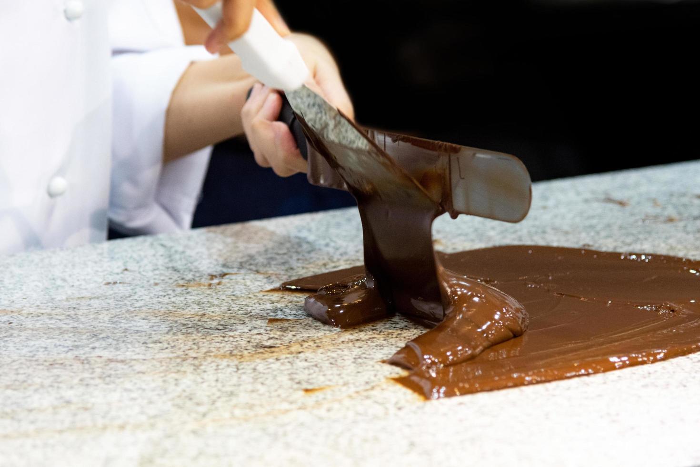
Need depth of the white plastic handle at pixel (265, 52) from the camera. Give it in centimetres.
approximately 100.9 centimetres
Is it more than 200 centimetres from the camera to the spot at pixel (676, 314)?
no
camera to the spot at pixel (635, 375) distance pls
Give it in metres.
approximately 0.983 metres
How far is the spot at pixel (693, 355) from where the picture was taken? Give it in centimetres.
approximately 101.3 centimetres
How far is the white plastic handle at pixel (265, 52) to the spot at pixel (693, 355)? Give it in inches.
approximately 18.9 inches
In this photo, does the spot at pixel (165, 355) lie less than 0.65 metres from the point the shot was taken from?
no
